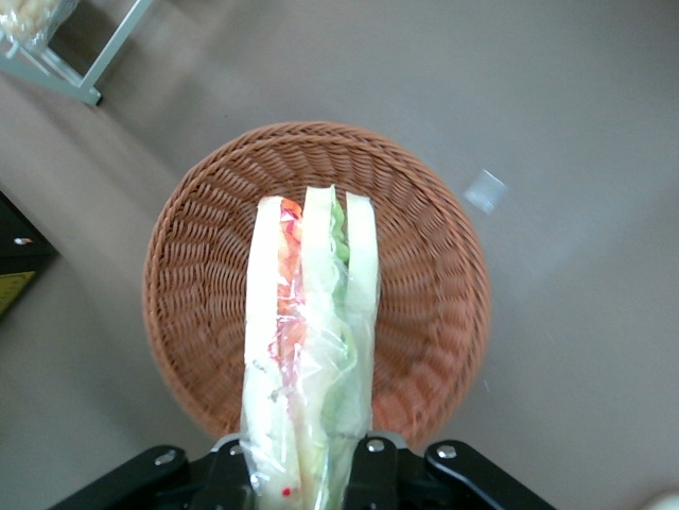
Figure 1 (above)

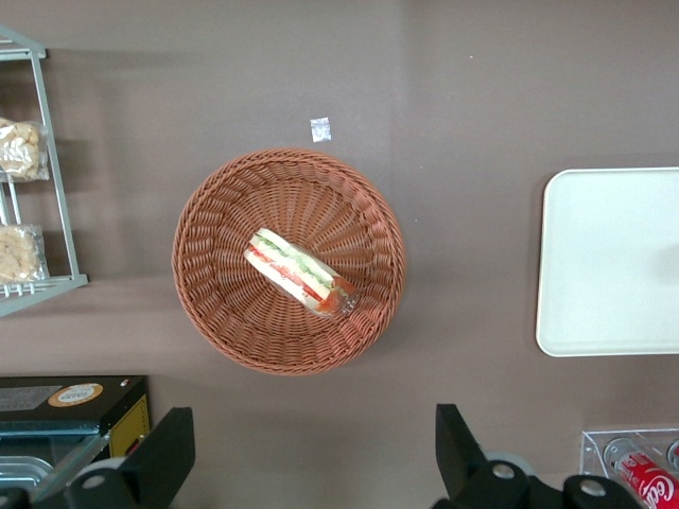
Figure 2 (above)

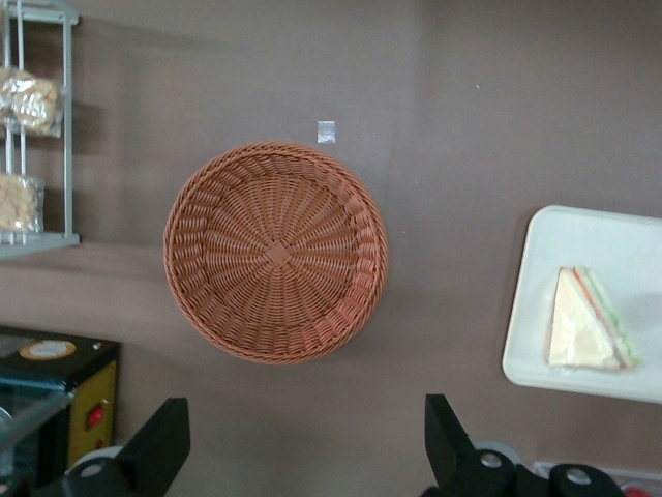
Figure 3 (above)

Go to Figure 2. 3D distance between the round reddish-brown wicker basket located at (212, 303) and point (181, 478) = 44.1 centimetres.
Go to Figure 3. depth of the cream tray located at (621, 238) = 56.8 centimetres.
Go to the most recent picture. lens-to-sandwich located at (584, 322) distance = 58.3 centimetres.
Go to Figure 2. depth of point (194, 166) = 55.7 centimetres.
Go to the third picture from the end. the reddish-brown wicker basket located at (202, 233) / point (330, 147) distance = 14.5 centimetres.
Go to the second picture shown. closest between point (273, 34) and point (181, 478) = Point (181, 478).
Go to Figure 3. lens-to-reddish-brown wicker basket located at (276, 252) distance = 56.7 centimetres.
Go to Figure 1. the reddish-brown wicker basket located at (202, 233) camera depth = 38.1 centimetres.
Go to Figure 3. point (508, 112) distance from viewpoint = 55.2 centimetres.
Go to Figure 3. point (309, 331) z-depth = 56.9 centimetres.
